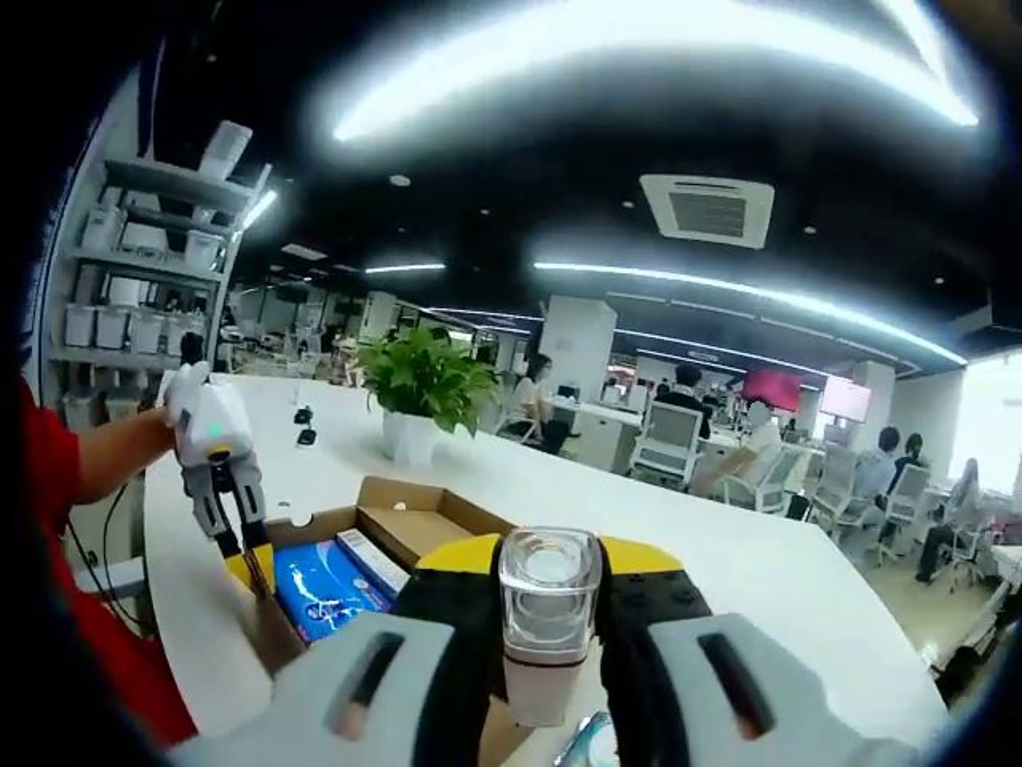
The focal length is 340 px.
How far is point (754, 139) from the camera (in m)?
1.258
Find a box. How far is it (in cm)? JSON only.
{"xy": [406, 518], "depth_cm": 38.4}
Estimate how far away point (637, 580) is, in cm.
7.7
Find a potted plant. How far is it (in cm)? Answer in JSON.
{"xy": [427, 387], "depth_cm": 75.0}
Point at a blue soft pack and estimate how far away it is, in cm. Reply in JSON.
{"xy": [321, 587], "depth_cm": 22.3}
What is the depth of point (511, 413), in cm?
346.1
